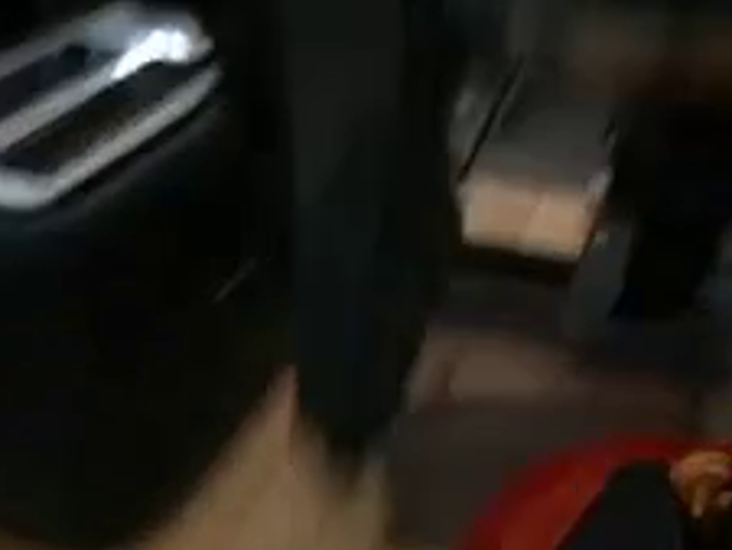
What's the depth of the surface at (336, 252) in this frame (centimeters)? It's roughly 14.4 centimeters from the lens.
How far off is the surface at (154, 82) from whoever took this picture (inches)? It's roughly 21.2 inches from the lens.
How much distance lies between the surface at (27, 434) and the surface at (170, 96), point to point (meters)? Close to 0.164 meters.
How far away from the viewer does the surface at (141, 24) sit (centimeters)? Depth: 60.2 centimeters.
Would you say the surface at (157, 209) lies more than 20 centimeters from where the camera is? Yep
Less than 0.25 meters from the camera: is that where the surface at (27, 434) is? Nope
